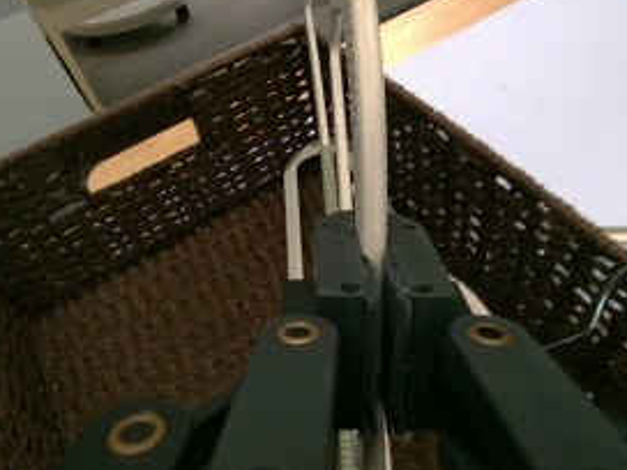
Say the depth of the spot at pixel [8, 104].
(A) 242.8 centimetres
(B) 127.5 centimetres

B

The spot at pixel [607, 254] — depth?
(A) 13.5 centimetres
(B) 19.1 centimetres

B

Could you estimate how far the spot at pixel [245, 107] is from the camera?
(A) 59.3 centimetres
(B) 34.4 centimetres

B

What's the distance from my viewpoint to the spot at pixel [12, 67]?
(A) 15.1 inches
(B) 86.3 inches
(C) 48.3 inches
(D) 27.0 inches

C

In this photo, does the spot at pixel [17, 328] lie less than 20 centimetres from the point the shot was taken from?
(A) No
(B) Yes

A

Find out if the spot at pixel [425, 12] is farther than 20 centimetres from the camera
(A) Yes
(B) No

A

